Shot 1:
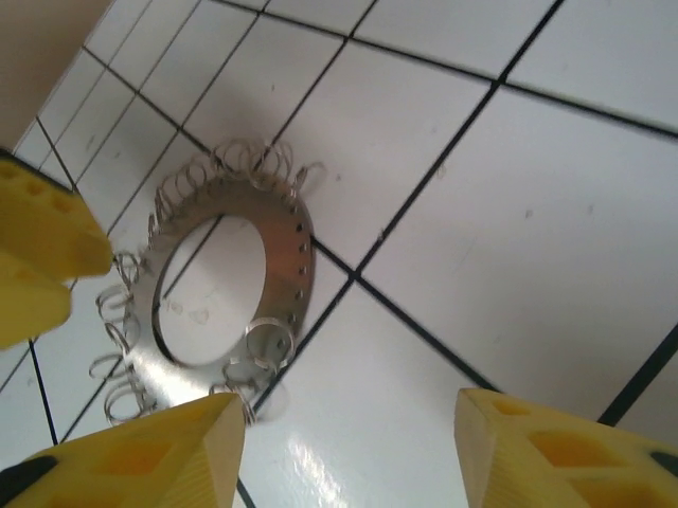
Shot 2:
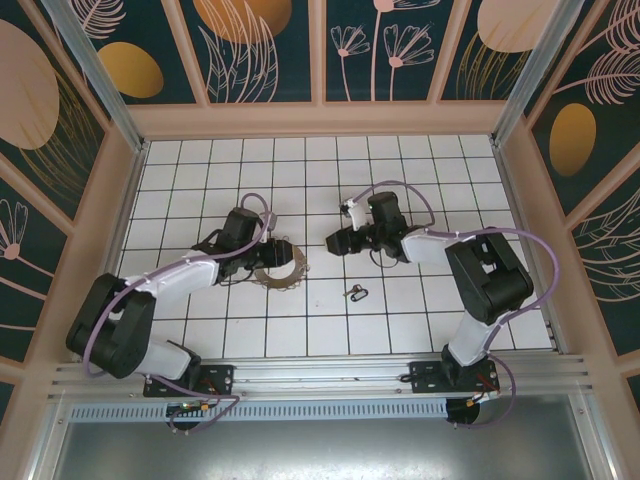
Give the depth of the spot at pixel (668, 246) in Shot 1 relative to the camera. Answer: The depth is 12.3 cm.
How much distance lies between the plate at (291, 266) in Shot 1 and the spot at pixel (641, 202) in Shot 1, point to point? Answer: They're about 13.7 cm apart.
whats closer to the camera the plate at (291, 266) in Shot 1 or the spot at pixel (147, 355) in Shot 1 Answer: Going with the plate at (291, 266) in Shot 1.
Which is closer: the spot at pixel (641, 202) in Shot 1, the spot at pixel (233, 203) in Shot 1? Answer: That would be the spot at pixel (641, 202) in Shot 1.
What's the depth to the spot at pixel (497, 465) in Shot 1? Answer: The spot at pixel (497, 465) in Shot 1 sits about 7.0 cm away.
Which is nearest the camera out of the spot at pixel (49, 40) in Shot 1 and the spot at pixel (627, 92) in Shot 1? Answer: the spot at pixel (627, 92) in Shot 1
